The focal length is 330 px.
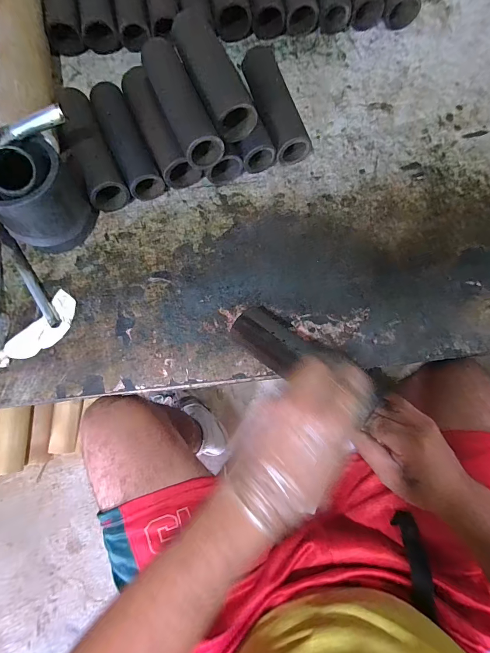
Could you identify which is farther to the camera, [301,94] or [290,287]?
[301,94]

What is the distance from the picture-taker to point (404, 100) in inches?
20.78

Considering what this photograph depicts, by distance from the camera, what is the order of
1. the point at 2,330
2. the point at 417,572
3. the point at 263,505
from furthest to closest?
the point at 2,330, the point at 417,572, the point at 263,505

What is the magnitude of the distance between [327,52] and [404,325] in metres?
0.475

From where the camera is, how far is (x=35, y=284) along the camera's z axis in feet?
1.422

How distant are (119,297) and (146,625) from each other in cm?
34.2

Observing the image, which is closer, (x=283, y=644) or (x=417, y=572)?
(x=283, y=644)

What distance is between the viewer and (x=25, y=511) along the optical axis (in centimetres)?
86.8

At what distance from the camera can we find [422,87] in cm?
53.3

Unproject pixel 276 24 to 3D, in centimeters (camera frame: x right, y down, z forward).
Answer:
(5.1, -48.9, 53.3)

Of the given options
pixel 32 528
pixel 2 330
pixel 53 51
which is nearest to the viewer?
pixel 2 330

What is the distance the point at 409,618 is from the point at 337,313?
325 millimetres

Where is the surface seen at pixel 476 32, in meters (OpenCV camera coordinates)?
(0.389, -0.492, 0.551)

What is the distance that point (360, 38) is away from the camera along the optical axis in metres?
0.552

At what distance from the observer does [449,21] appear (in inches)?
22.04

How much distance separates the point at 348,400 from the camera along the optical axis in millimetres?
254

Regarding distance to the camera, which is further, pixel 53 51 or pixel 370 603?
pixel 53 51

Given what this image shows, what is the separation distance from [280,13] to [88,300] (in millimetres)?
538

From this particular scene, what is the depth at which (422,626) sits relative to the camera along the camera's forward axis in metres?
0.310

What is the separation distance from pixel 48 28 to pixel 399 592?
91.5 centimetres

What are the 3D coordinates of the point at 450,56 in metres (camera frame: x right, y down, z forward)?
(0.339, -0.447, 0.544)

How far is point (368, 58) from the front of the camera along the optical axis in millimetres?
546

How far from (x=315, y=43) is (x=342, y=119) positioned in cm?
15.2
